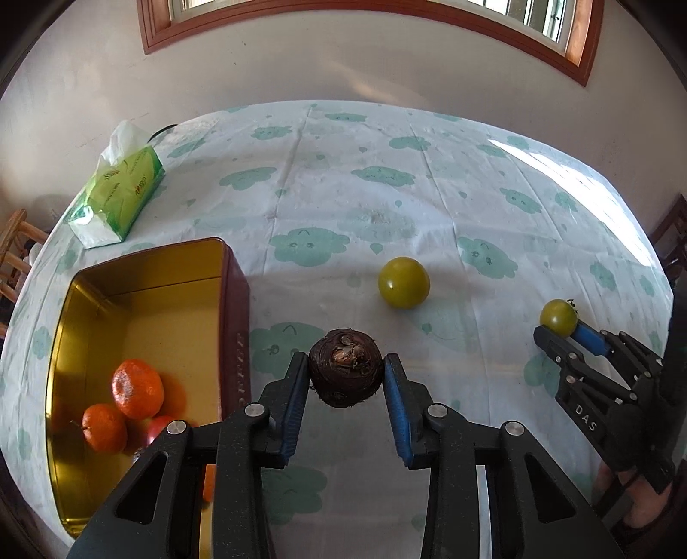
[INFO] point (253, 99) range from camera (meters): 0.652
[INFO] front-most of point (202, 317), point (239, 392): point (239, 392)
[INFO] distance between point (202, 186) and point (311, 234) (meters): 0.167
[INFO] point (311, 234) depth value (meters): 0.228
